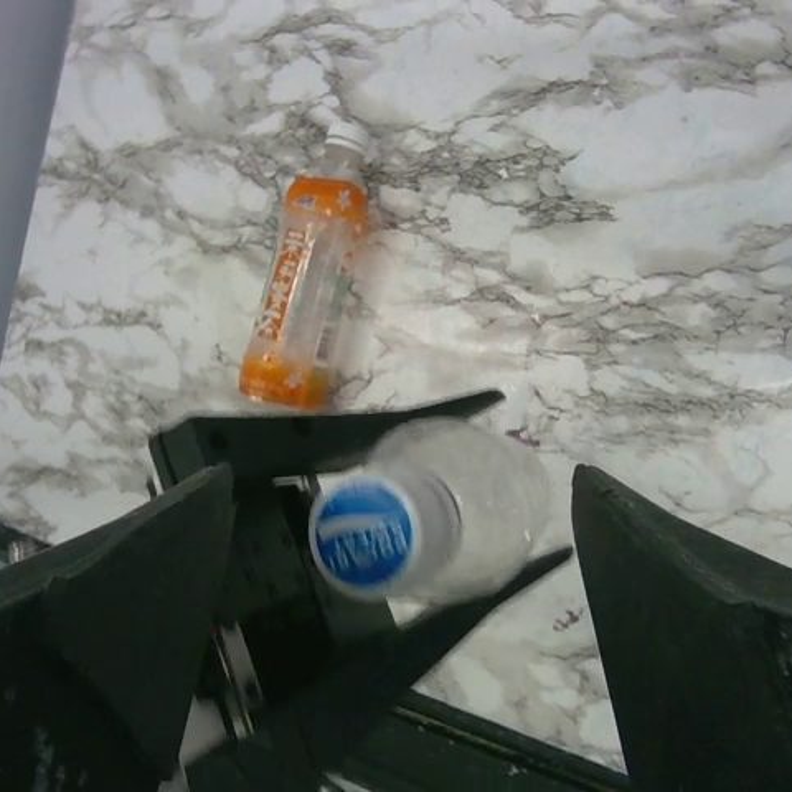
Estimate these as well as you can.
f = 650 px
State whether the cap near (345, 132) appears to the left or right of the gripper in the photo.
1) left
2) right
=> 1
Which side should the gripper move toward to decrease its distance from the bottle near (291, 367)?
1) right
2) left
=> 2
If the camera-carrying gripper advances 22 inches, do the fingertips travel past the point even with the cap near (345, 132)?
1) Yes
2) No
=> 1
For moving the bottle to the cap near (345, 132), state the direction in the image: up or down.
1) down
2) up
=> 2
